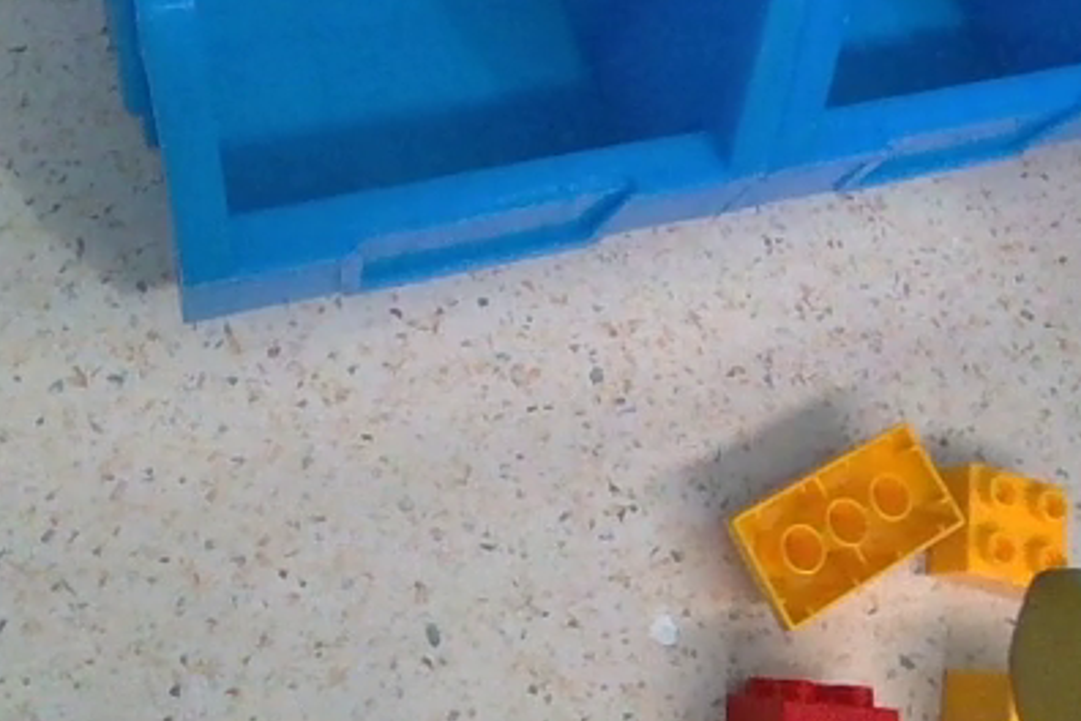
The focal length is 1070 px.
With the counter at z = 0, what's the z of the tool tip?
Approx. 18.9 cm.
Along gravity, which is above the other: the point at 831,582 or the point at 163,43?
The point at 163,43.
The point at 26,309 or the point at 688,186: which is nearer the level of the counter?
The point at 26,309.
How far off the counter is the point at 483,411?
Approx. 0.0 cm.
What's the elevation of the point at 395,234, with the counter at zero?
Approx. 5.0 cm.
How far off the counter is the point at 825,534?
Approx. 2.0 cm.
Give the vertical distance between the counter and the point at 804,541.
Approx. 1.8 cm.
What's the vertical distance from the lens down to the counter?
Approx. 28.6 cm.
